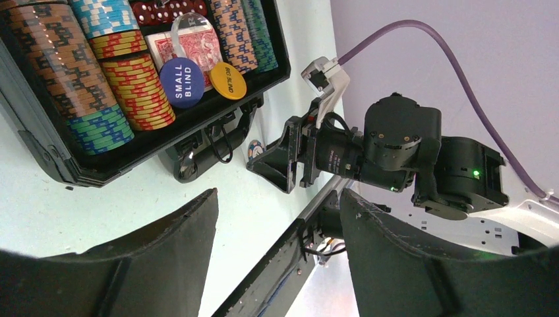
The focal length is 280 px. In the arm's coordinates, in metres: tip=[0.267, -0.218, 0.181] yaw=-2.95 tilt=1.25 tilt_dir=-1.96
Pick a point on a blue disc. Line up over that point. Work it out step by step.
Blue disc: pixel (181, 76)
Spot straight below the gripper: (104, 186)
Offset right in the picture: about 0.048 m
Offset up in the picture: about 0.103 m
Picture right, in the arm's axes = (cos(yaw), sin(yaw)) = (cos(-2.95), sin(-2.95)) = (-0.982, -0.190)
Picture up, in the arm's axes = (-sin(yaw), cos(yaw)) = (0.190, -0.982)
Move = offset right * picture right + offset up * picture up = 0.048 * (-0.982, -0.190) + 0.103 * (0.190, -0.982) = (-0.028, -0.110) m
Goal = tip + move = (0.267, -0.218) + (-0.028, -0.110) = (0.239, -0.328) m
Length of the move = sqrt((-0.028)^2 + (-0.110)^2) = 0.114 m
Lined up to begin with (within 0.02 m)? 0.114 >= 0.02, so no
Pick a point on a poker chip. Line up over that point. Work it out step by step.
Poker chip: pixel (233, 34)
Spot straight below the gripper: (104, 186)
Offset right in the picture: about 0.118 m
Offset up in the picture: about 0.172 m
Picture right, in the arm's axes = (cos(yaw), sin(yaw)) = (cos(-2.95), sin(-2.95)) = (-0.982, -0.190)
Picture up, in the arm's axes = (-sin(yaw), cos(yaw)) = (0.190, -0.982)
Move = offset right * picture right + offset up * picture up = 0.118 * (-0.982, -0.190) + 0.172 * (0.190, -0.982) = (-0.083, -0.191) m
Goal = tip + move = (0.267, -0.218) + (-0.083, -0.191) = (0.184, -0.409) m
Length of the move = sqrt((-0.083)^2 + (-0.191)^2) = 0.208 m
Lined up to begin with (within 0.02 m)? 0.208 >= 0.02, so no
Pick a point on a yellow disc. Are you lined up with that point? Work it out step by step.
Yellow disc: pixel (226, 77)
Spot straight below the gripper: (104, 186)
Offset right in the picture: about 0.110 m
Offset up in the picture: about 0.118 m
Picture right, in the arm's axes = (cos(yaw), sin(yaw)) = (cos(-2.95), sin(-2.95)) = (-0.982, -0.190)
Picture up, in the arm's axes = (-sin(yaw), cos(yaw)) = (0.190, -0.982)
Move = offset right * picture right + offset up * picture up = 0.110 * (-0.982, -0.190) + 0.118 * (0.190, -0.982) = (-0.086, -0.137) m
Goal = tip + move = (0.267, -0.218) + (-0.086, -0.137) = (0.181, -0.355) m
Length of the move = sqrt((-0.086)^2 + (-0.137)^2) = 0.162 m
Lined up (within 0.02 m)? 0.162 >= 0.02, so no
